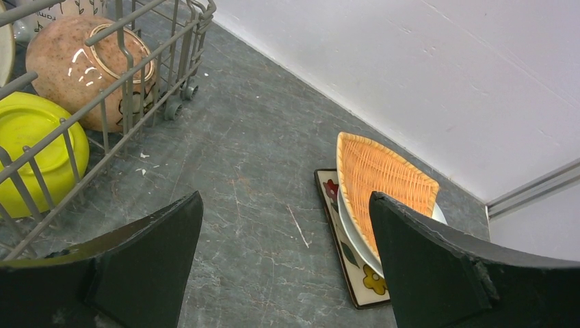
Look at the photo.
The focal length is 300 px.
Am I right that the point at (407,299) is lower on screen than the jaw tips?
Yep
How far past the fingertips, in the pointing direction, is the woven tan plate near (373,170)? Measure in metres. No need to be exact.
~0.21 metres
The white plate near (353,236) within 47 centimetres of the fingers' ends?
Yep
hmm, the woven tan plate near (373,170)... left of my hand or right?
Right
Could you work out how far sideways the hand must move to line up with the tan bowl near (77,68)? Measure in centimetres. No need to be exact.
Left: 20 centimetres
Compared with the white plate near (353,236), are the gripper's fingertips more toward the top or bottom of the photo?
Top
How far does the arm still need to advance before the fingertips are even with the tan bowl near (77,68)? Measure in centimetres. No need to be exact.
~17 centimetres
